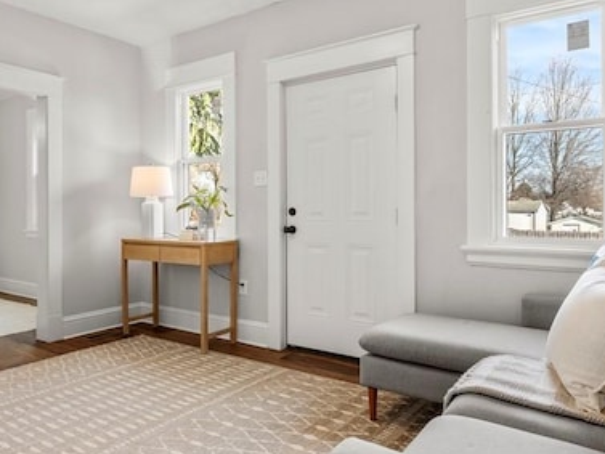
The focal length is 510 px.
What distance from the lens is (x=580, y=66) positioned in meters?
2.71

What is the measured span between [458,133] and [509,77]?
402 millimetres

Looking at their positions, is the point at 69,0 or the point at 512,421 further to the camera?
the point at 69,0

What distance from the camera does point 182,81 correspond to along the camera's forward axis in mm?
4165

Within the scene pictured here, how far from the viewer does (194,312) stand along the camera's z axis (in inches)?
167

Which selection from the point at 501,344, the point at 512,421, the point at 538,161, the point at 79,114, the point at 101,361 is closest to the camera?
the point at 512,421

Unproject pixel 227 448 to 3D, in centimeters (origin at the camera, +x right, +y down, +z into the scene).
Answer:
(-33, 96, 220)

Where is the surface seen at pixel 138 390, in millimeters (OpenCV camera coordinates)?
(-937, 930, 2853)

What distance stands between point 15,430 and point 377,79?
282cm

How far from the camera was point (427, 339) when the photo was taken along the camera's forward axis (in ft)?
7.62

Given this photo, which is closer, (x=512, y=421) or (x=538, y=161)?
(x=512, y=421)

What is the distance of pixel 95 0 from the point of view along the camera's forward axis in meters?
3.53

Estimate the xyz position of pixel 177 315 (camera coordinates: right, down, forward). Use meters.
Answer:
(-1.09, 0.76, 4.35)

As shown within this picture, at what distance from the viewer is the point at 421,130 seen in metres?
3.10

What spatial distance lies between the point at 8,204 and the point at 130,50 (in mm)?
2831

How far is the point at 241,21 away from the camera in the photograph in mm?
3848

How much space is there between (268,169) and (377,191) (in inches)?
33.8

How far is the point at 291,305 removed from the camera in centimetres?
374

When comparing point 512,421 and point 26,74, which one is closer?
point 512,421

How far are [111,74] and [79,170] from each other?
0.91 meters

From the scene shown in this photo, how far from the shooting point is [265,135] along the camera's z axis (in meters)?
3.75

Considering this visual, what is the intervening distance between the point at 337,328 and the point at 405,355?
122 centimetres

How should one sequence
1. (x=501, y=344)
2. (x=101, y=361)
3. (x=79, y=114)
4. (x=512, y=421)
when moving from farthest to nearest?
1. (x=79, y=114)
2. (x=101, y=361)
3. (x=501, y=344)
4. (x=512, y=421)
